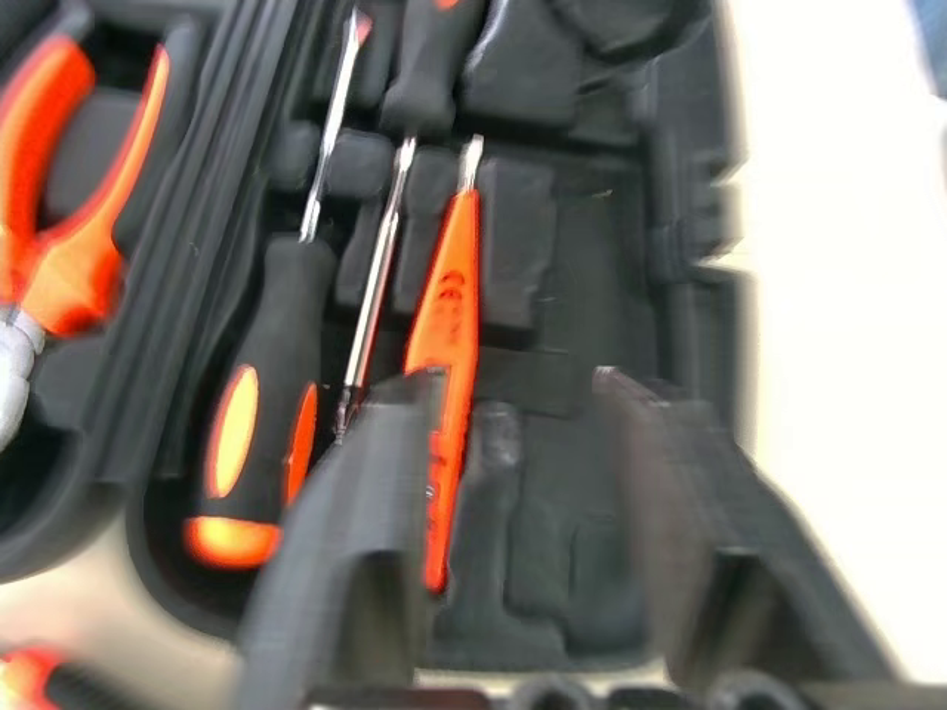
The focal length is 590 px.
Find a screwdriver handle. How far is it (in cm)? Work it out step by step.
Location: (264, 417)
Edges: (229, 569), (310, 243)
Apparent size = √((310 - 229)² + (569 - 243)²) = 336 px
True size ≈ 8.4 cm
Distance = focal length · true size / apparent size = 590 · 8.4 / 336 = 14.8 cm
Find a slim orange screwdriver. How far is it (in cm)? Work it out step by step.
Location: (446, 333)
Edges: (406, 357), (475, 366)
Apparent size = √((475 - 406)² + (366 - 357)²) = 70 px
True size ≈ 1.8 cm
Distance = focal length · true size / apparent size = 590 · 1.8 / 70 = 15.2 cm
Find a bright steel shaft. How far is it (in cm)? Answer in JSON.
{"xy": [357, 25], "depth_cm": 19.3}
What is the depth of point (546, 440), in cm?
16.6
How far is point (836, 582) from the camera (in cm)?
6.2
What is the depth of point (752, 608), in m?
0.064
